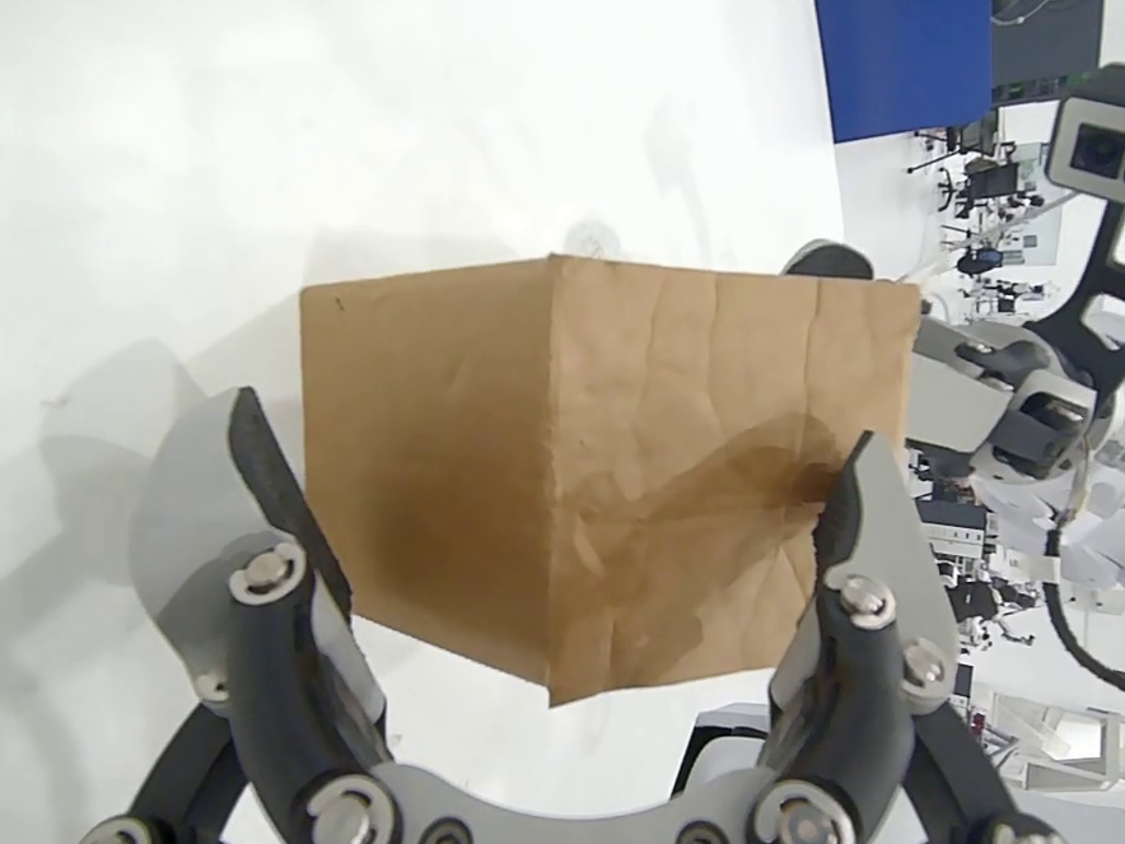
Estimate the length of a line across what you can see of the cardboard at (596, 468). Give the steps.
Actual size ~ 7.7 cm
Opposite edges: (579, 697), (613, 262)
Apparent size = sqrt((613 - 579)**2 + (697 - 262)**2) = 436 px
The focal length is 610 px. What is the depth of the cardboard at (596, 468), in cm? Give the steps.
Distance from the camera = focal length * actual size / apparent size = 610 * 7.7 / 436 = 10.8 cm
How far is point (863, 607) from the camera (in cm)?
8.2
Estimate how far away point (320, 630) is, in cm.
8.1
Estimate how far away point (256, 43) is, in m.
0.13
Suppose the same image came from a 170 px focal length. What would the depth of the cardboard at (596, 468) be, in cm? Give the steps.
Distance from the camera = focal length * actual size / apparent size = 170 * 7.7 / 436 = 3.0 cm
